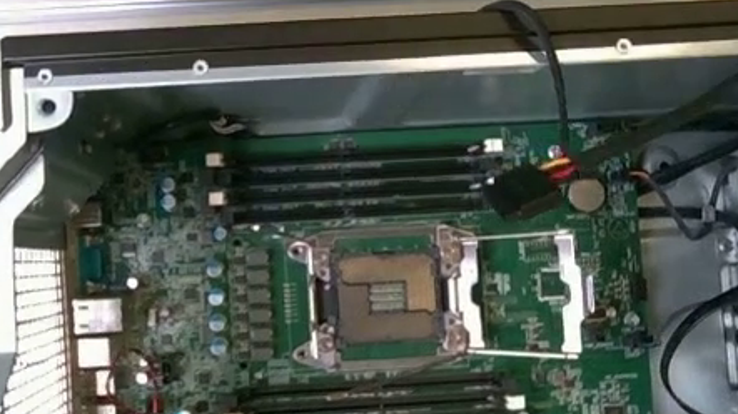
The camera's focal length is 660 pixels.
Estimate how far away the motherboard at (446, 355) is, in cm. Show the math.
Real size ≈ 30.6 cm
Endpoints: (80, 364), (646, 351)
Apparent size = √((646 - 80)² + (364 - 351)²) = 566 px
Distance from the camera = focal length · real size / apparent size = 660 · 30.6 / 566 = 35.7 cm
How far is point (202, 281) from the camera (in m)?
0.358
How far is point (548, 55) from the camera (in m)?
0.210
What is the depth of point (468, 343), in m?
0.355
